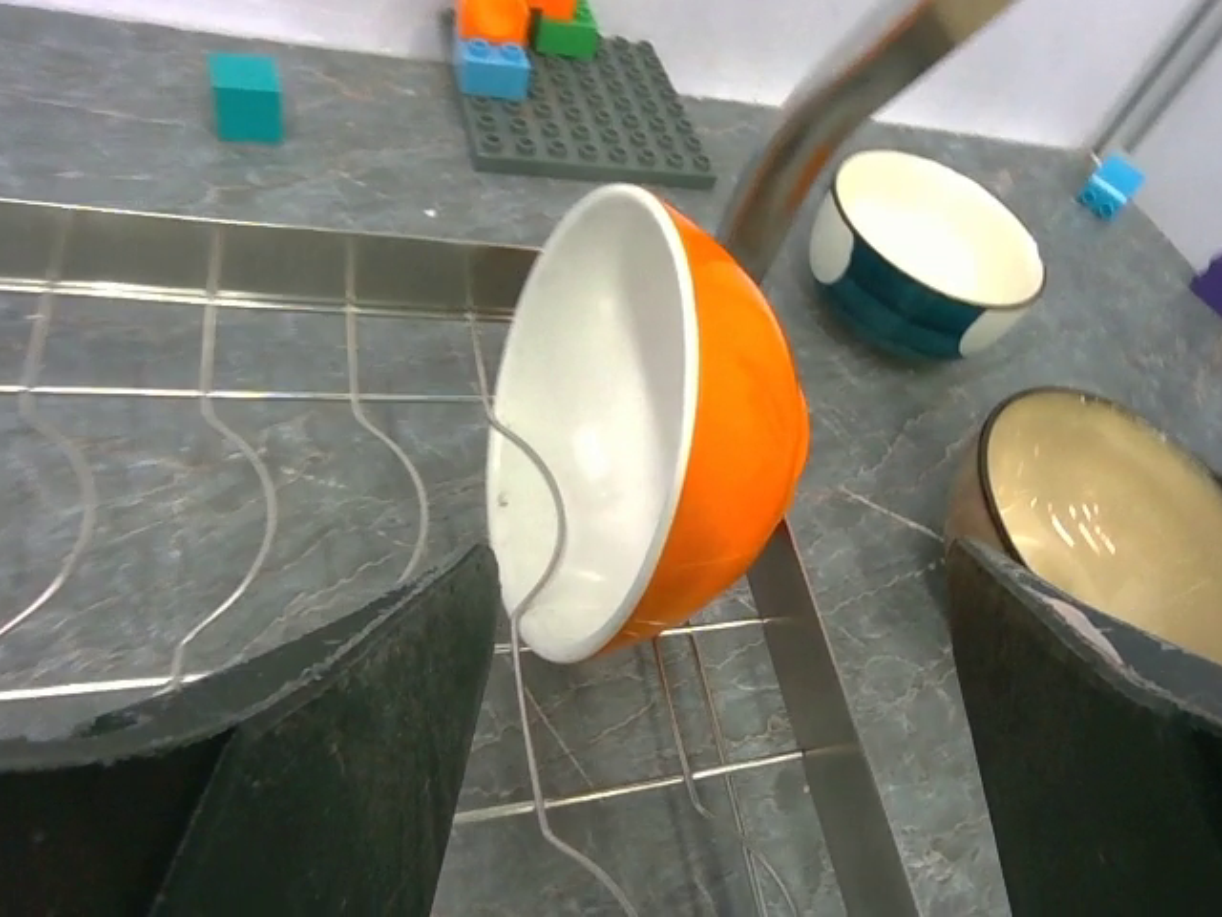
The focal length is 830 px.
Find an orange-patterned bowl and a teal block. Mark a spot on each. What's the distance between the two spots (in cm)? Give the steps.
Orange-patterned bowl: pixel (625, 425), depth ≈ 22.2 cm
Teal block: pixel (249, 104), depth ≈ 34.3 cm
Offset across the image ≈ 22.3 cm
Depth offset = 34.3 − 22.2 = 12.1 cm
Total distance = √(offset across the image² + depth offset²) = √(22.3² + 12.1²) = 25.4 cm
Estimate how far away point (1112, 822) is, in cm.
8.2
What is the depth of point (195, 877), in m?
0.062
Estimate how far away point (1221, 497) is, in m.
0.332
